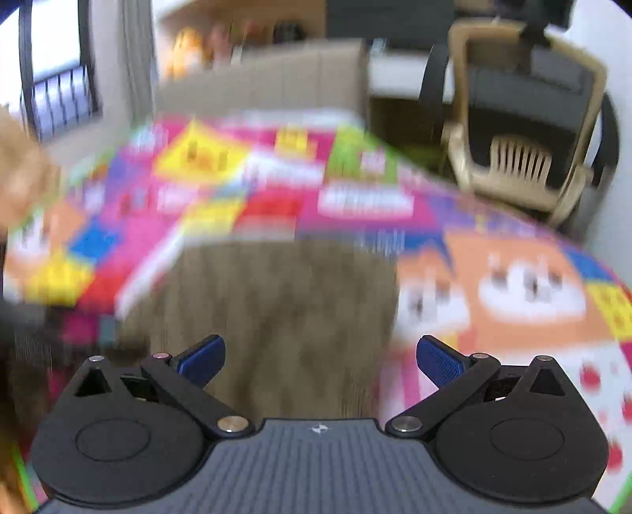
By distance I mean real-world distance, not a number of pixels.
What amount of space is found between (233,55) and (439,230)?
1849mm

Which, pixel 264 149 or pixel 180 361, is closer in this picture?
pixel 180 361

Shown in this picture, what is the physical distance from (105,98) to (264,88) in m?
1.796

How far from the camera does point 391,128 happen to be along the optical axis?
4.312 ft

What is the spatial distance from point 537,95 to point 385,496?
3.059 ft

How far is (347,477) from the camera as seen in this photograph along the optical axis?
4.1 cm

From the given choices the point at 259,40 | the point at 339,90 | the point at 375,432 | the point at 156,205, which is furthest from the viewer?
the point at 259,40

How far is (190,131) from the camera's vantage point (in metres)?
0.649

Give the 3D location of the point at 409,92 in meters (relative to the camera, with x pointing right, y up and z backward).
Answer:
(0.362, 0.726, -1.011)

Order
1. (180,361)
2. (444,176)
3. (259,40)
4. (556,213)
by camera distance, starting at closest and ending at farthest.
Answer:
(180,361) < (556,213) < (444,176) < (259,40)

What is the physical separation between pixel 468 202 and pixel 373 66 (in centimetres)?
91.9

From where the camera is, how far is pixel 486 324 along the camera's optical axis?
0.234m

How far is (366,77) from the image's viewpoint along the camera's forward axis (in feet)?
3.397

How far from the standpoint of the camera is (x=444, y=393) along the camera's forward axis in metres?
0.066

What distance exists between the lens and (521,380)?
0.065 meters

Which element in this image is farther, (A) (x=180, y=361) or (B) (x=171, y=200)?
(B) (x=171, y=200)

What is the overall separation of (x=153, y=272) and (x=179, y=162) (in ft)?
1.259

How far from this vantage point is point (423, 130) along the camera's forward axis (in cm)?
128.6

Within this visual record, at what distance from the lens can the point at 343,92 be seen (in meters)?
1.074

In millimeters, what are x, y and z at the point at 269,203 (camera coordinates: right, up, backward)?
(-81, 100, -437)

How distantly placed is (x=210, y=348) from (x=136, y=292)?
261mm

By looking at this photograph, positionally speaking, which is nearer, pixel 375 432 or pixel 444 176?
pixel 375 432

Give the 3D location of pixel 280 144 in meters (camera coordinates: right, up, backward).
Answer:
(-0.111, 0.333, -0.732)
